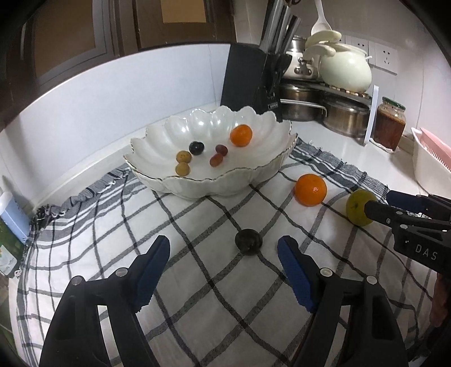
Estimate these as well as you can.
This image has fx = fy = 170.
After a left-right flip of the image, is the yellow-green fruit at [356, 205] to the right or left of the black knife block at [254, 82]? Return JSON.
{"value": "left"}
Sweeping your gaze from the left side of the picture, which of the black knife block at [254, 82] or the yellow-green fruit at [356, 205] would you notice earlier? Return JSON.
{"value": "the black knife block"}
If a crop mistakenly cut the part of the white scalloped bowl at [146, 138] out of the photo, which half was kept, left or right? Return JSON.
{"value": "right"}
